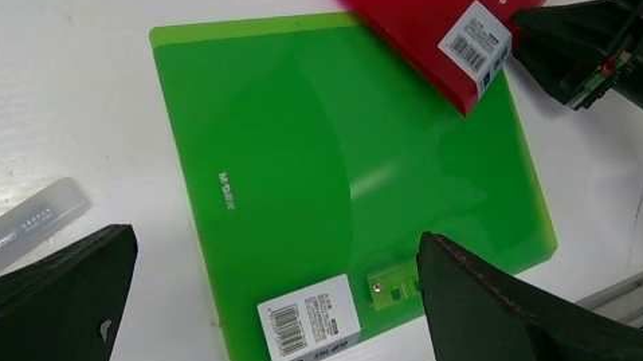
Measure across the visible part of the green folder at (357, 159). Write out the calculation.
Real size: about 24.3 cm
Edge pixels: (321, 14), (399, 325)
Size in the image = sqrt((399 - 321)^2 + (325 - 14)^2) = 321 px
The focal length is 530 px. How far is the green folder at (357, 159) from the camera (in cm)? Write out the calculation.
Depth = focal length * real size / size in the image = 530 * 24.3 / 321 = 40.1 cm
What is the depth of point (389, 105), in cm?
42.0
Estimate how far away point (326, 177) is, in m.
0.386
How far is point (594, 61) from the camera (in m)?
0.421
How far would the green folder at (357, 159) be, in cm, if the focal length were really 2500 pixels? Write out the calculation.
Depth = focal length * real size / size in the image = 2500 * 24.3 / 321 = 189.3 cm
